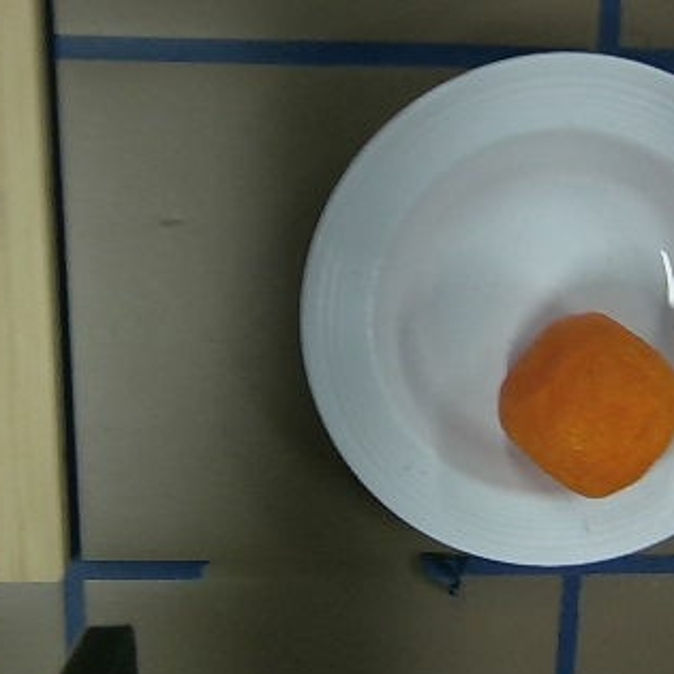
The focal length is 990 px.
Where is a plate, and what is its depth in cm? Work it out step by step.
Pixel: (553, 185)
Endpoints: (559, 54), (559, 563)
Apparent span = 563 - 54 = 509 px
Actual span ~ 22.7 cm
Depth = focal length * actual span / apparent span = 990 * 22.7 / 509 = 44.2 cm
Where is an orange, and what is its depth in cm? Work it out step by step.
Pixel: (591, 399)
Endpoints: (527, 351), (659, 456)
Apparent span = sqrt((659 - 527)**2 + (456 - 351)**2) = 169 px
Actual span ~ 6.9 cm
Depth = focal length * actual span / apparent span = 990 * 6.9 / 169 = 40.4 cm
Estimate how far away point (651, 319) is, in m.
0.460
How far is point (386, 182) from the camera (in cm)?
40.9
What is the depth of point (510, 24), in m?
0.430
